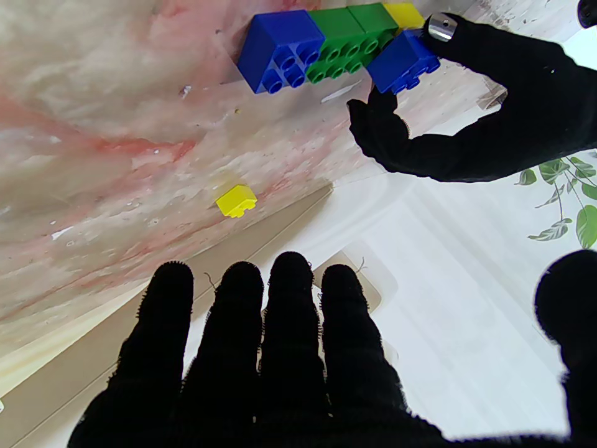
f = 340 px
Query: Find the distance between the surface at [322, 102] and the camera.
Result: ~279 mm.
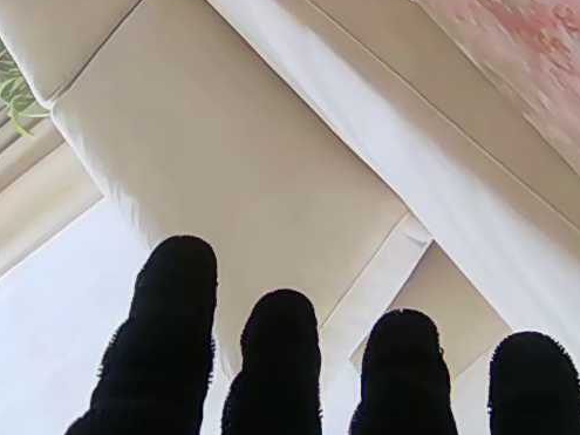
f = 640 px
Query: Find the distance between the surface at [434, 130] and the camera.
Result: ~564 mm.
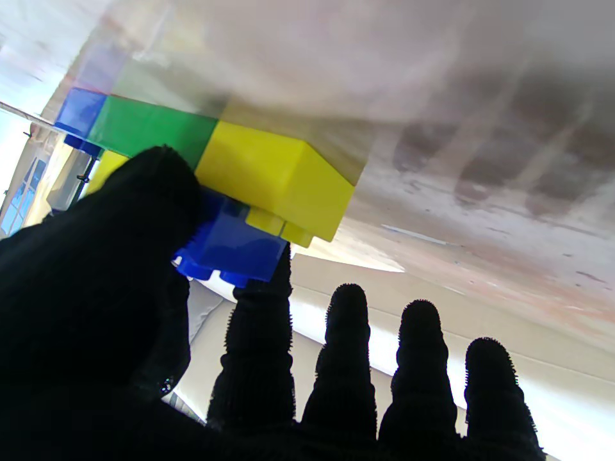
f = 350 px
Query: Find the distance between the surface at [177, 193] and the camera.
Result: ~78 mm.
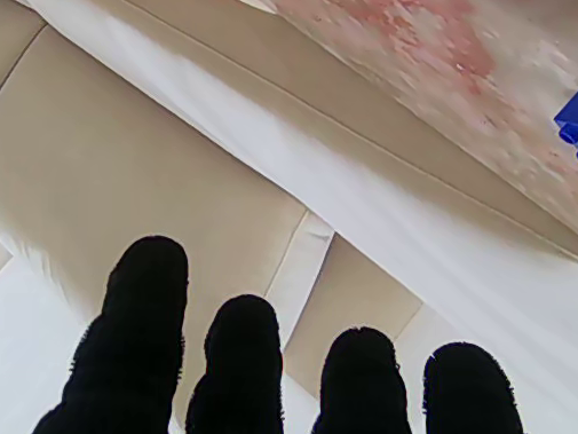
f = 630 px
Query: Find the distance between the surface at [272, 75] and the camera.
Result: ~591 mm.
